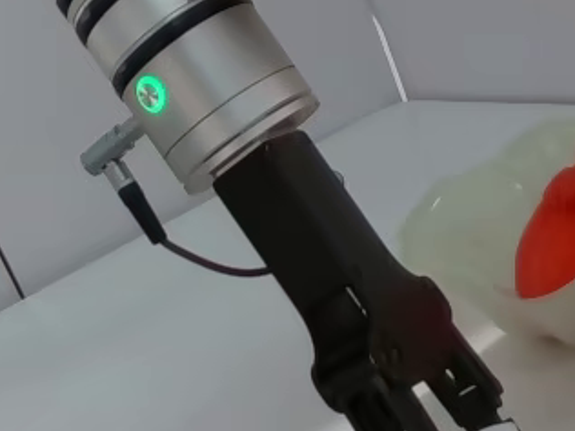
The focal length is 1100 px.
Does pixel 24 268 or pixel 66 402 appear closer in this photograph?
pixel 66 402

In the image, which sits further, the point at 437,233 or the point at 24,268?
the point at 24,268

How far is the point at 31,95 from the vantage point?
92.5 centimetres

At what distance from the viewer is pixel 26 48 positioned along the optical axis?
3.007 ft

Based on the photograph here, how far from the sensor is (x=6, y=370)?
777 millimetres

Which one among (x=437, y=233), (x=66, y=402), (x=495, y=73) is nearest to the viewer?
(x=437, y=233)

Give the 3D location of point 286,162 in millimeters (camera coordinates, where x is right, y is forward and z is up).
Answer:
(0, 364, 17)

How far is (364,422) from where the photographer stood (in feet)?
1.19

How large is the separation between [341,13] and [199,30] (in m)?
0.69

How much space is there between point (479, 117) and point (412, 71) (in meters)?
0.14

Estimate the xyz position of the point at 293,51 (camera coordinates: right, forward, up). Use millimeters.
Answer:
(5, 1017, 149)

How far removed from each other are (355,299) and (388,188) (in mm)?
483

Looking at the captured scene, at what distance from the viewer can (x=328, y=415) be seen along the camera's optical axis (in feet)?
1.78

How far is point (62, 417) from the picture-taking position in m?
0.66

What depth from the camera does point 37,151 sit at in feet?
3.07

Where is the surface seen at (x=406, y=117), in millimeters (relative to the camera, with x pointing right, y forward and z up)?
(105, 1003, 87)

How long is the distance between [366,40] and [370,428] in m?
0.72

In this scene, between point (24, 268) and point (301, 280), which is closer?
point (301, 280)

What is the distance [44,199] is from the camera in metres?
0.94

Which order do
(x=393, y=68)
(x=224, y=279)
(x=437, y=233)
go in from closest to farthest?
(x=437, y=233)
(x=224, y=279)
(x=393, y=68)

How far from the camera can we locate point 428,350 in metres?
0.37

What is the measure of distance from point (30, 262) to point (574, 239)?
56.9 centimetres

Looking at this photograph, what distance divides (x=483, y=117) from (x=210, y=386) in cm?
39.1
